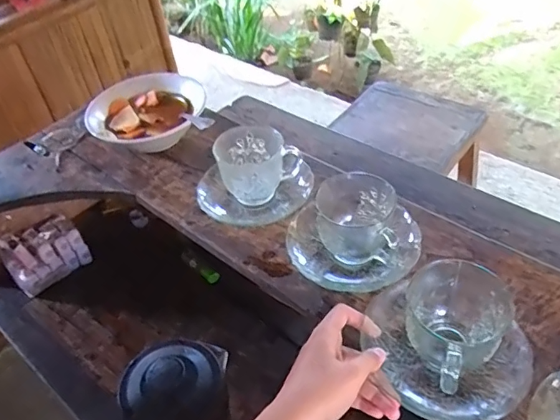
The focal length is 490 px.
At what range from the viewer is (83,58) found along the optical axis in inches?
57.37

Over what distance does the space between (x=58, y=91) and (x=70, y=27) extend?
0.633ft

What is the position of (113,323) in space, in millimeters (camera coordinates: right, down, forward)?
(-229, 155, 677)

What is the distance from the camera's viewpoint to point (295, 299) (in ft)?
1.662

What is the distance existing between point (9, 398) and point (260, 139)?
1496mm

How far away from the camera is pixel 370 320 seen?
46.3cm

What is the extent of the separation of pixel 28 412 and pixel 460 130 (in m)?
1.597

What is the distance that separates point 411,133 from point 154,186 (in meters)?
0.699

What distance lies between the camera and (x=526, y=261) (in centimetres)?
51.5

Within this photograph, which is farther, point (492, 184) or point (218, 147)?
point (492, 184)

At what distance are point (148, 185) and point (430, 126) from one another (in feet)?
2.433

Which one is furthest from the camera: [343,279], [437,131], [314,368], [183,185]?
[437,131]

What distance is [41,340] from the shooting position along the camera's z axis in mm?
647

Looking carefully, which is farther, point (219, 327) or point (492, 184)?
point (492, 184)

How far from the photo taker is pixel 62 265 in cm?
71.6

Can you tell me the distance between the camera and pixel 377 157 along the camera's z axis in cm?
87.1

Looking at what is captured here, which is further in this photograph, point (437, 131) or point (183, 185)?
point (437, 131)

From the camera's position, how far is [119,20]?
1.483 meters

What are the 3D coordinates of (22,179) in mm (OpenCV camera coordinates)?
(-359, -43, 686)

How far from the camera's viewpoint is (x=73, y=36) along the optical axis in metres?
1.398

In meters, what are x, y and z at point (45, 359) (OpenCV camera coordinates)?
(-0.300, 0.191, 0.629)

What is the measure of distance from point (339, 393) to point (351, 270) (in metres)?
0.172

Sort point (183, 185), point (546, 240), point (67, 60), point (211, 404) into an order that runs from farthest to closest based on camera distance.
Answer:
point (67, 60), point (546, 240), point (183, 185), point (211, 404)
